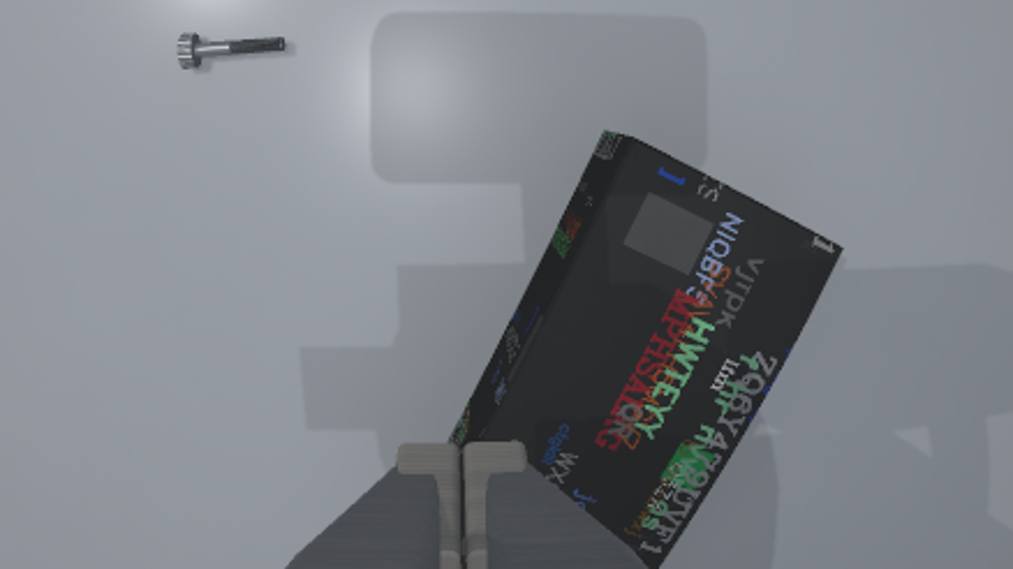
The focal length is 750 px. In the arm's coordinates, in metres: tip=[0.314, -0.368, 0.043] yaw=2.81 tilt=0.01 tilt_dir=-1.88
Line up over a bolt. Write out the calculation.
Bolt: pixel (206, 49)
Spot straight below the gripper: (459, 322)
Error right in the picture ≈ -0.067 m
Error up in the picture ≈ 0.077 m
Picture right, in the arm's axes = (cos(yaw), sin(yaw)) = (cos(2.81), sin(2.81)) = (-0.946, 0.326)
Picture up, in the arm's axes = (-sin(yaw), cos(yaw)) = (-0.326, -0.946)
Move = error right · picture right + error up · picture up = -0.067 · (-0.946, 0.326) + 0.077 · (-0.326, -0.946) = (0.038, -0.095) m
Target = tip + move = (0.314, -0.368) + (0.038, -0.095) = (0.352, -0.463) m
Length of the move = √(0.038² + (-0.095)²) = 0.102 m
Lined up already (within 0.02 m)? 0.102 ≥ 0.02, so no
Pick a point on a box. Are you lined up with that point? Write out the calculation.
Box: pixel (646, 341)
Spot straight below the gripper: (459, 322)
Error right in the picture ≈ 0.044 m
Error up in the picture ≈ 0.005 m, after correcting for the viewing angle (in raw pixels, the point is below the landing spot)
Picture right, in the arm's axes = (cos(yaw), sin(yaw)) = (cos(2.81), sin(2.81)) = (-0.946, 0.326)
Picture up, in the arm's axes = (-sin(yaw), cos(yaw)) = (-0.326, -0.946)
Move = error right · picture right + error up · picture up = 0.044 · (-0.946, 0.326) + 0.005 · (-0.326, -0.946) = (-0.043, 0.010) m
Target = tip + move = (0.314, -0.368) + (-0.043, 0.010) = (0.271, -0.358) m
Length of the move = √((-0.043)² + 0.010²) = 0.044 m
Lined up (within 0.02 m)? 0.044 ≥ 0.02, so no
